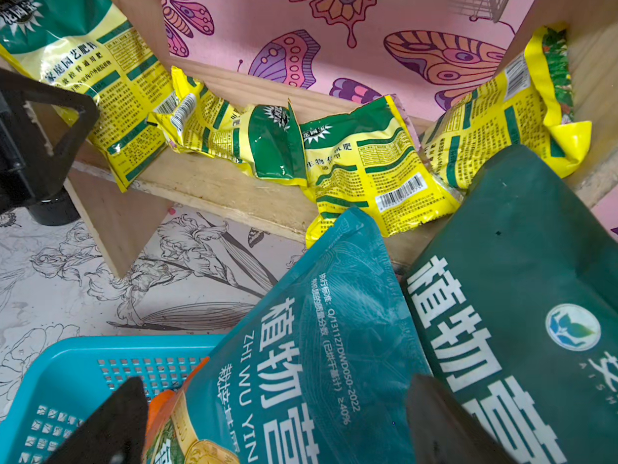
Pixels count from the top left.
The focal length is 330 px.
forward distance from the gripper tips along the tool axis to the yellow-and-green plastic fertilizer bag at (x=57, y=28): 7.9 inches
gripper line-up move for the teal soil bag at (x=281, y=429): Left: 0.0 inches and down: 3.8 inches
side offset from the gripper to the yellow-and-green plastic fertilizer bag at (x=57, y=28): Left: 6.4 inches
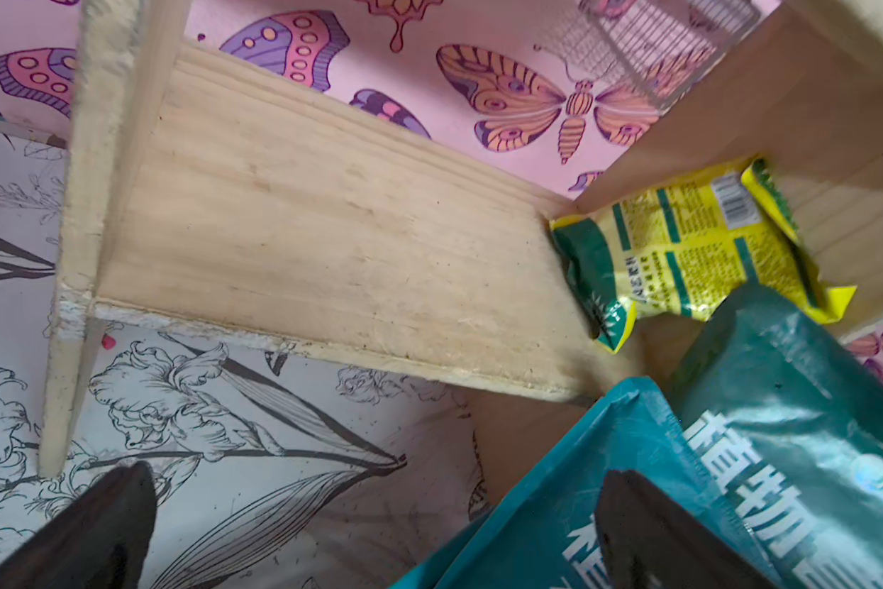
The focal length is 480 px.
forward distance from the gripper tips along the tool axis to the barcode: 8.7 inches
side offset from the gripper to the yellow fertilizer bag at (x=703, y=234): Right: 8.5 inches
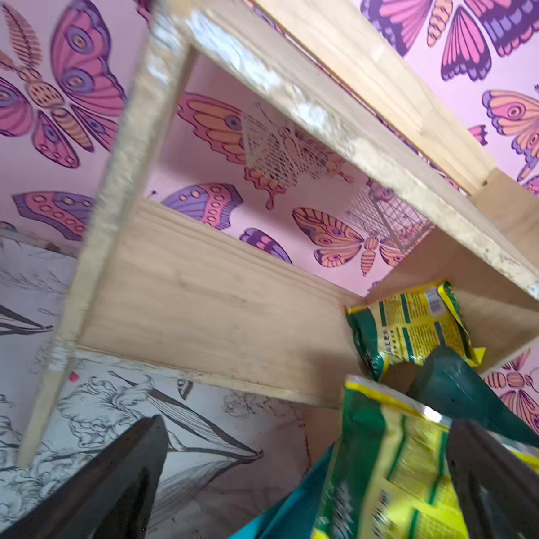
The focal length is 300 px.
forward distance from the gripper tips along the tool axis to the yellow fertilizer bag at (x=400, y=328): 9.7 inches
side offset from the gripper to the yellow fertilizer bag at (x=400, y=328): Right: 4.7 inches
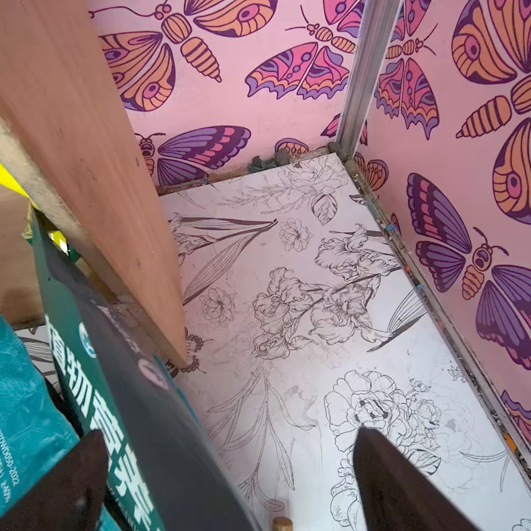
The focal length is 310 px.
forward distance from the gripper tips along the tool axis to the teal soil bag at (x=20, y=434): 3.0 inches
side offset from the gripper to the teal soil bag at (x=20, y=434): Left: 5.6 inches
